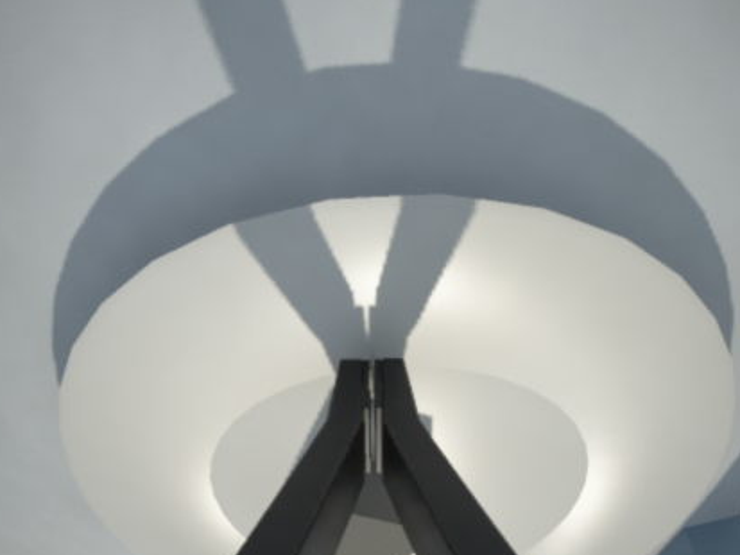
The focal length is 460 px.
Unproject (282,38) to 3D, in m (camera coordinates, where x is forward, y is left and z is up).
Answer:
(0.085, 0.018, 0.049)

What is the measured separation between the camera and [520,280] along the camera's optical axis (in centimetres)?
9.4

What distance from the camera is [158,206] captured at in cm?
10.3

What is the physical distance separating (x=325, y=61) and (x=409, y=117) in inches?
0.83

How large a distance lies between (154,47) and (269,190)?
4.2cm

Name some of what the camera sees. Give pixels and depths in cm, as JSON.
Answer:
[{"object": "plate", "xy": [486, 337], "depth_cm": 10.7}]

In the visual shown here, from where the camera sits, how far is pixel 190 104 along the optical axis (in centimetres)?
9.1

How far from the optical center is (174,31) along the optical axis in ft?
0.274

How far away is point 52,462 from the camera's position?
156 millimetres

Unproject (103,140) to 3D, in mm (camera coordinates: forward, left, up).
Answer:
(95, 64, 32)

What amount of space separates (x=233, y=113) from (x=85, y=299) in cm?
7.1

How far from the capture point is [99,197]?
0.102 metres

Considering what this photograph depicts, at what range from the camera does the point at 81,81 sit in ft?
0.288

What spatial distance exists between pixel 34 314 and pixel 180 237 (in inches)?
2.53

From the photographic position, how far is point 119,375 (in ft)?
0.360
